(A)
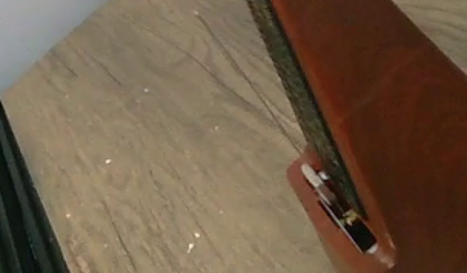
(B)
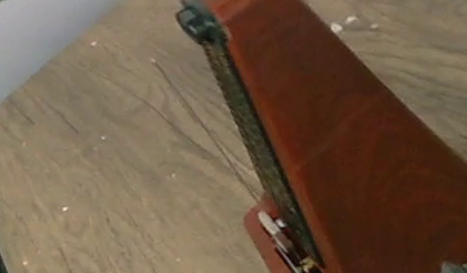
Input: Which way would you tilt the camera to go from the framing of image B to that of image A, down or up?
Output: down
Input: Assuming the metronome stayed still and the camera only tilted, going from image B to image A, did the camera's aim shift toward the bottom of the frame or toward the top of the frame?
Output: toward the bottom of the frame
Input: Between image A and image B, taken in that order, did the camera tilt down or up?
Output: up
